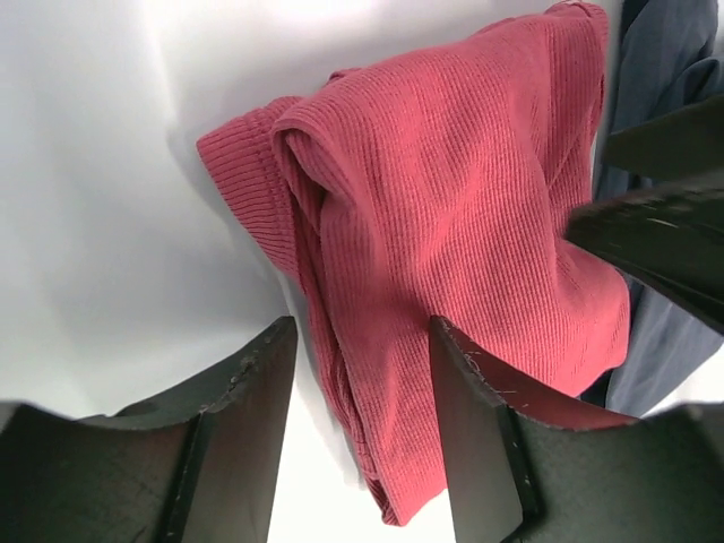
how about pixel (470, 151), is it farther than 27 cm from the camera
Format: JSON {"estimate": false}
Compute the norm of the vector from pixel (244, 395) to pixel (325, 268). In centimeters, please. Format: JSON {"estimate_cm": 4.7}
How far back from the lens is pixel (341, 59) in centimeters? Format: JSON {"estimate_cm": 13.8}
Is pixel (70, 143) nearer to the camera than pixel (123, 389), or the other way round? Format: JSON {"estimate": "pixel (70, 143)"}
